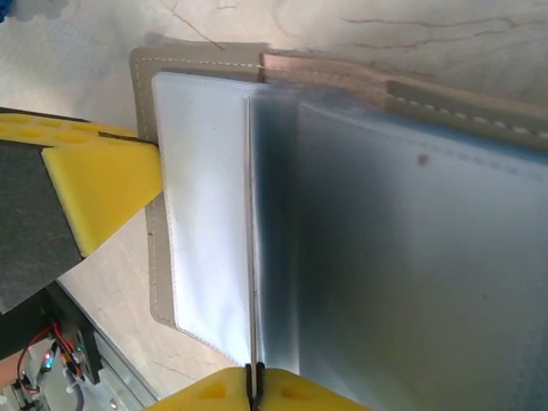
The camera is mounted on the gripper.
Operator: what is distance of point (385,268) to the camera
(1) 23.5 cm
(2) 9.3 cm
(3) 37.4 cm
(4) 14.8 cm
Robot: 2
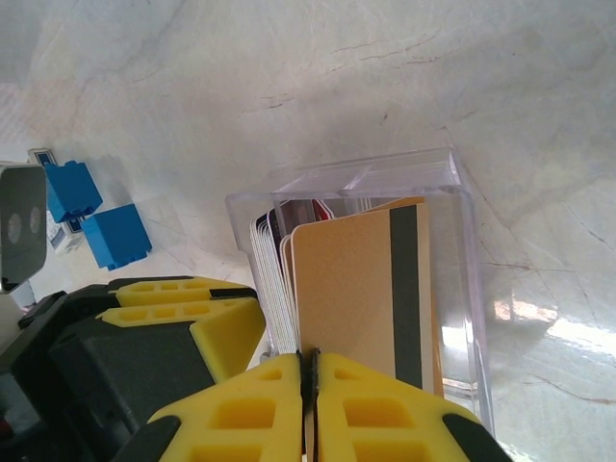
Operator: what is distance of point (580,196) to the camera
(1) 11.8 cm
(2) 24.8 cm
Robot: 1
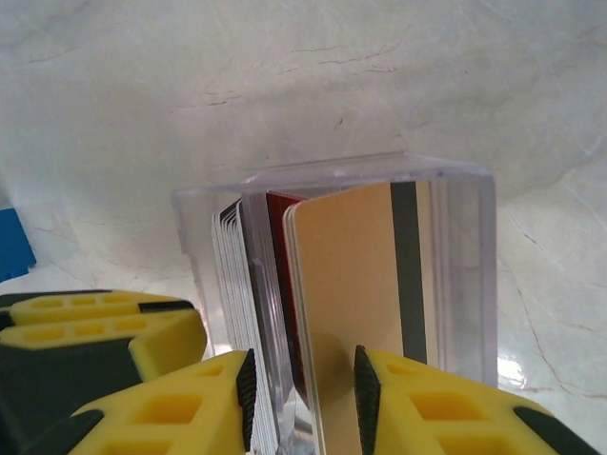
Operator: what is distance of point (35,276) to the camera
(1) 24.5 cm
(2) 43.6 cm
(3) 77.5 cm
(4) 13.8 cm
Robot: 1
